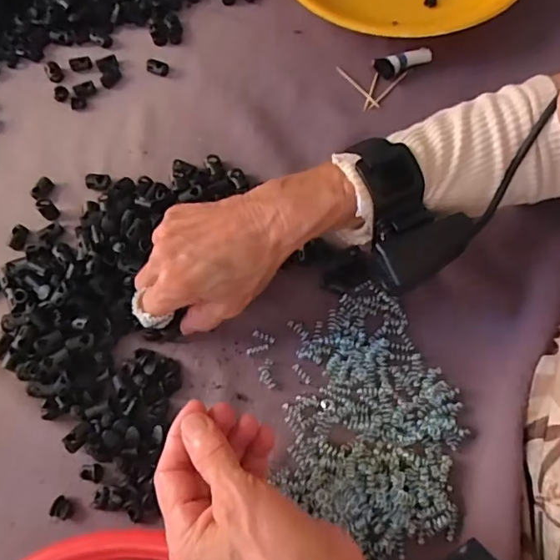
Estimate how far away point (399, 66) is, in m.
0.453
